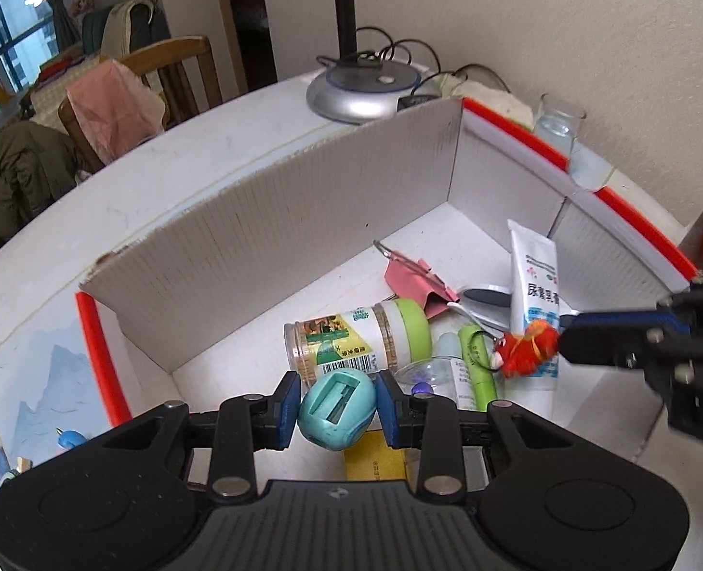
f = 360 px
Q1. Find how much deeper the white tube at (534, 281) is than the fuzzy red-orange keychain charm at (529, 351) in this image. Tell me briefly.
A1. Approximately 38 millimeters.

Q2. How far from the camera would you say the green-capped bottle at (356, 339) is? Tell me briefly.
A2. I'd say 192 millimeters.

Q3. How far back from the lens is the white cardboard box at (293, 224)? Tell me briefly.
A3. Its depth is about 217 millimeters.

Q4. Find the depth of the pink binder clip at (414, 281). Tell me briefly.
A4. Maybe 233 millimeters.

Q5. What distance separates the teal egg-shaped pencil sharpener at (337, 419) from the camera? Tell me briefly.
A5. I'd estimate 130 millimeters.

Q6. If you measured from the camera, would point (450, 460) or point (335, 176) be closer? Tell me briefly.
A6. Point (450, 460), by the look of it.

